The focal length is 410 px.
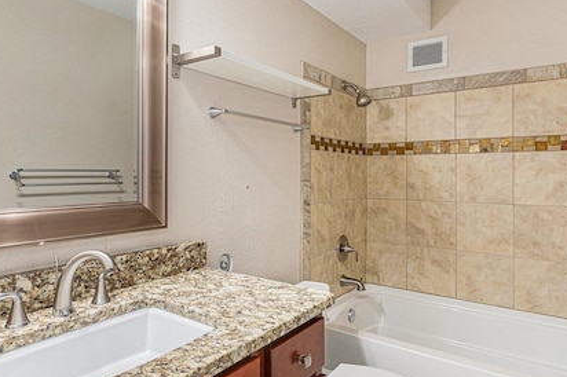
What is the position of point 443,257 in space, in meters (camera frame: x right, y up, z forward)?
(1.02, -0.44, 2.70)

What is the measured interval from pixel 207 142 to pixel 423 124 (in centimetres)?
165

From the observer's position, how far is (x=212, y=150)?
1.69 metres

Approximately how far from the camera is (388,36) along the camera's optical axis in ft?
9.22

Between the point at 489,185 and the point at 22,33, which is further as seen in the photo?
the point at 489,185

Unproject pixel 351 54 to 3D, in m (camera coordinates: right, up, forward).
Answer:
(0.45, 0.89, 2.75)

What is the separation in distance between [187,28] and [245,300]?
1.05 meters

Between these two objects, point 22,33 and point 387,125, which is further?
point 387,125

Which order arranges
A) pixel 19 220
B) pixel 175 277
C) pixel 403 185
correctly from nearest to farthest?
pixel 19 220
pixel 175 277
pixel 403 185

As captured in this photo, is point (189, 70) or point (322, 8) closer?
point (189, 70)

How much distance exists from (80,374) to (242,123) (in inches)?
46.0

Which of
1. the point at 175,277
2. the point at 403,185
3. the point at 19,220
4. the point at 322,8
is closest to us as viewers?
the point at 19,220

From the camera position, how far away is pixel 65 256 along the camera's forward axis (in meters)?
1.20

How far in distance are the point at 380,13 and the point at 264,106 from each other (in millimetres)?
1006

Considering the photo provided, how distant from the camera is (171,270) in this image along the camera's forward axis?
1457 millimetres

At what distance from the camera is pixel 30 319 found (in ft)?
3.34

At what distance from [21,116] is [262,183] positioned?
108 centimetres

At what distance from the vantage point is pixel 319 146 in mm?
2418

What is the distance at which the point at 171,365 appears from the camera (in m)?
0.81

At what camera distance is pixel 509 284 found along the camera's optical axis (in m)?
2.51

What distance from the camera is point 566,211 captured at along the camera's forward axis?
2.35 meters

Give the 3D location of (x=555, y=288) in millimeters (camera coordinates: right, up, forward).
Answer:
(1512, -554, 2394)

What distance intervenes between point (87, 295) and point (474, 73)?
96.4 inches
